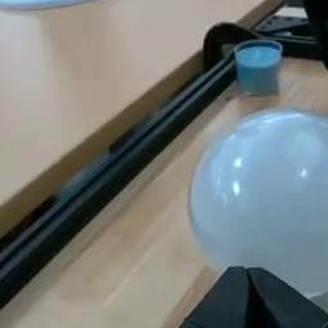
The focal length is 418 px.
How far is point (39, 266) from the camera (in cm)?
29.1
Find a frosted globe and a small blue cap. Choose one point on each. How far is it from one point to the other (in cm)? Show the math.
Frosted globe: pixel (289, 199), depth ≈ 11.4 cm
Small blue cap: pixel (257, 64), depth ≈ 43.7 cm
Difference in the image plane ≈ 15.4 cm
Depth difference = 43.7 - 11.4 = 32.3 cm
Total distance = √(difference in the image plane² + depth difference²) = √(15.4² + 32.3²) = 35.8 cm
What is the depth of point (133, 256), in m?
0.29
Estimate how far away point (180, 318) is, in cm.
25.5
